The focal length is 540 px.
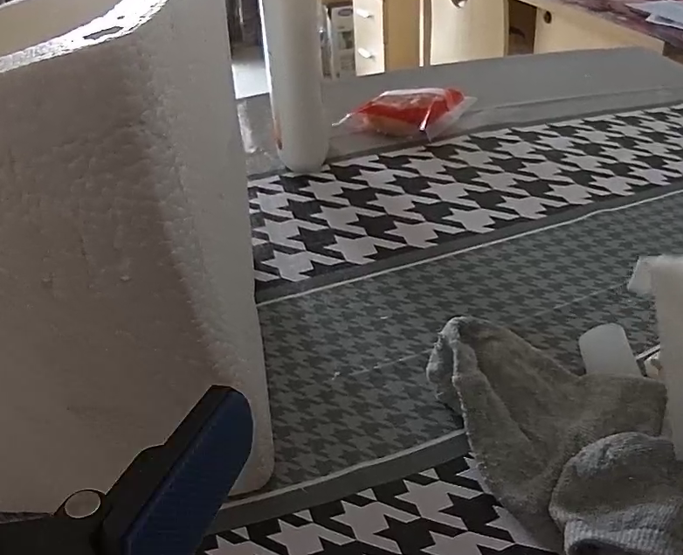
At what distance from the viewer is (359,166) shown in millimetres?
365

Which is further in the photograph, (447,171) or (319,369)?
(447,171)

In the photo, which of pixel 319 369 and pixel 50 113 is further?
pixel 319 369

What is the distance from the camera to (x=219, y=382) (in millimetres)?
146

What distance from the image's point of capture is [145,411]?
14.8 cm

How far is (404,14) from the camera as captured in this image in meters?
1.68

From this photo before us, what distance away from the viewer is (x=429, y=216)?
0.31m

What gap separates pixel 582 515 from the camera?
148mm

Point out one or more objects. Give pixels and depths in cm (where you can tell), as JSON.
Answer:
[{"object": "white pump bottle", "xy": [292, 52], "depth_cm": 31.2}, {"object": "white foam box", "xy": [24, 218], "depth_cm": 10.4}, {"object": "red snack packet", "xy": [412, 109], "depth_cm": 38.0}, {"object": "grey sock", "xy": [582, 454], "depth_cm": 15.8}, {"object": "small clear bottle", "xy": [604, 350]}]

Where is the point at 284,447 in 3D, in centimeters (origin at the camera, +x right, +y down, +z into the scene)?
(-2.4, 6.6, 20.4)

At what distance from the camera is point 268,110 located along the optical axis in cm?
46.1

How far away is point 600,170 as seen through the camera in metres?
0.34

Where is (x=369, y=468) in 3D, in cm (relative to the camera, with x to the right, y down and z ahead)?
(0.8, 7.0, 19.2)

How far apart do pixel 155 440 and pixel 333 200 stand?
21.0 cm

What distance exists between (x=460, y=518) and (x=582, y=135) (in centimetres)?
32.0

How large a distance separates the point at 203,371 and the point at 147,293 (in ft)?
0.10

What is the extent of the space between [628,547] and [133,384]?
14.8 cm

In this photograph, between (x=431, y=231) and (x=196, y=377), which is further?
(x=431, y=231)
